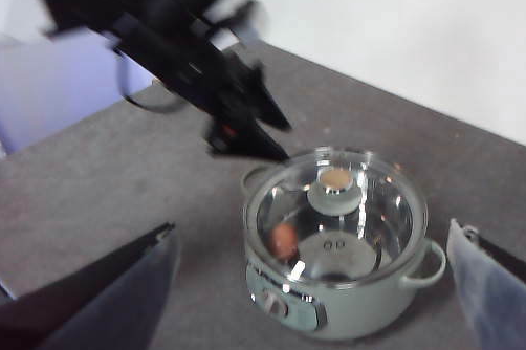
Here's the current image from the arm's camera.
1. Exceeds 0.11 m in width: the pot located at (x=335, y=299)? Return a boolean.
true
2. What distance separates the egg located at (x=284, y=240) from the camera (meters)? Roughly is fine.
0.65 m or so.
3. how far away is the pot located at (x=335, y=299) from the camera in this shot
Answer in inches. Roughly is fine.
Maybe 21 in.
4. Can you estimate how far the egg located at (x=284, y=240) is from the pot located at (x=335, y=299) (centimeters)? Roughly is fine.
Looks like 14 cm.
